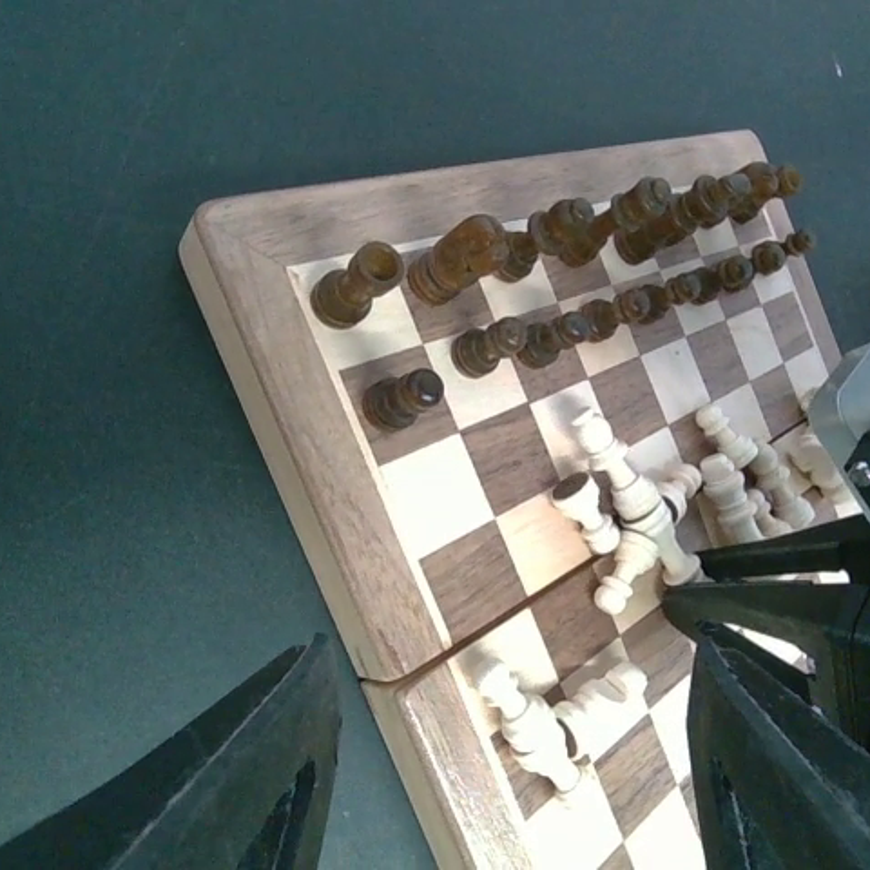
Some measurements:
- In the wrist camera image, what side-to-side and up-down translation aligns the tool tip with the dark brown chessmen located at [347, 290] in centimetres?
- Move the gripper 4.8 centimetres to the left and 2.4 centimetres up.
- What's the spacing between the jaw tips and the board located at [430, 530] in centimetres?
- I estimate 12.1 centimetres.
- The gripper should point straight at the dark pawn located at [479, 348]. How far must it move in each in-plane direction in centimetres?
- Correction is 1.3 centimetres to the left and 0.1 centimetres up.
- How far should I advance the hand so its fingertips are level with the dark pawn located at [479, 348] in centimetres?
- 14.0 centimetres or so.
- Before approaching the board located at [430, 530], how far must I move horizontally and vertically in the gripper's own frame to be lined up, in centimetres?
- The in-plane displacement from the gripper axis to the board located at [430, 530] amounts to 2.7 centimetres to the left and 4.6 centimetres down.
